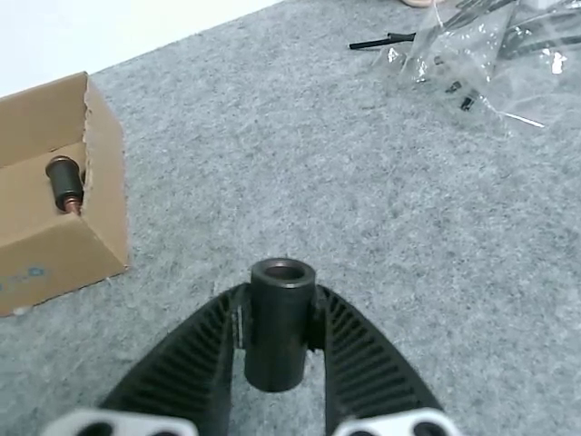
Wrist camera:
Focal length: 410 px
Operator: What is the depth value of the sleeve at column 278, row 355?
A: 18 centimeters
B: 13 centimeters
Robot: B
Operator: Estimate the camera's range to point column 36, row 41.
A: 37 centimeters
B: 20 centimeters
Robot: A
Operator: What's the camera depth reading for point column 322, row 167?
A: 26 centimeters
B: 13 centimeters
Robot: A
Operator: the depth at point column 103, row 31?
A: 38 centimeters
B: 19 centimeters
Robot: A
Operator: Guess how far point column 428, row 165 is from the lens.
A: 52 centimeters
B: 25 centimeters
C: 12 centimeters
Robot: B
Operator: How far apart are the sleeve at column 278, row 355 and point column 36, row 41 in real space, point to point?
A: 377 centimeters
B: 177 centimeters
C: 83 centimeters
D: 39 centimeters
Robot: D
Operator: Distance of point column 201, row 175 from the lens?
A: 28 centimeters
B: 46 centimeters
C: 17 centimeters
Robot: A
